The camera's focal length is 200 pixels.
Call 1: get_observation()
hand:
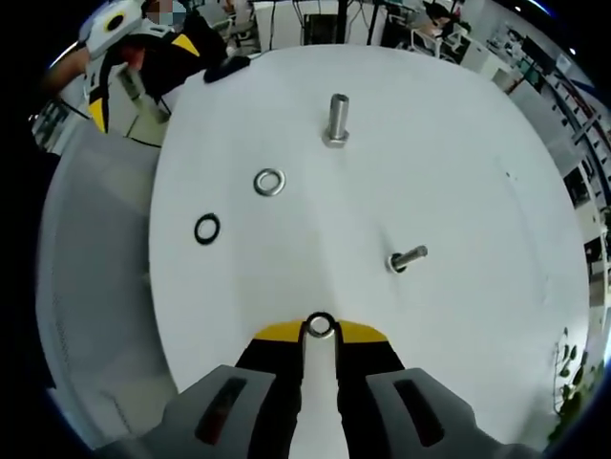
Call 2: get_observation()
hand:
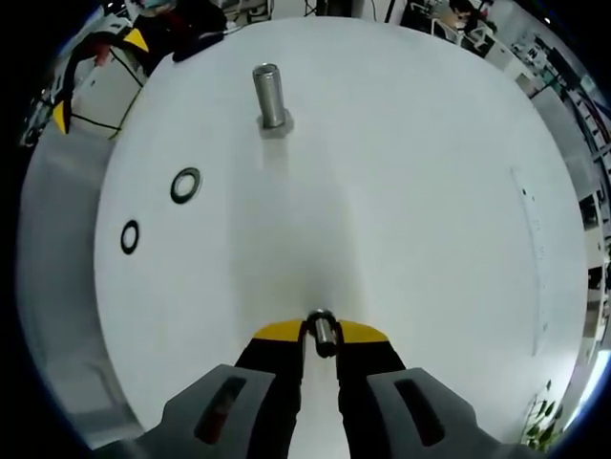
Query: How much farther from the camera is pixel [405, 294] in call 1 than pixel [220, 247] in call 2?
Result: 3.5 centimeters
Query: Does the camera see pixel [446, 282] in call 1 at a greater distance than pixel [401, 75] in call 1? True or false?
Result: False
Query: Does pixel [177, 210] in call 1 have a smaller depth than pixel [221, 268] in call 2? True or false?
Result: False
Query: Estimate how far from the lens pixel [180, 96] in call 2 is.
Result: 18.4 centimeters
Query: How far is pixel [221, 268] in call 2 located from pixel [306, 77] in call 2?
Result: 22.4 centimeters
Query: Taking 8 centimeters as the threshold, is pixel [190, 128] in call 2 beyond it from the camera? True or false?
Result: True
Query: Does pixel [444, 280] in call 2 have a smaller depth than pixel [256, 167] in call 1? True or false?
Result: True
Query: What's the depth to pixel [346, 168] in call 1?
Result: 22.1 centimeters
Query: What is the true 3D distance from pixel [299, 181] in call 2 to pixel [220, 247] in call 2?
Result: 7.9 centimeters
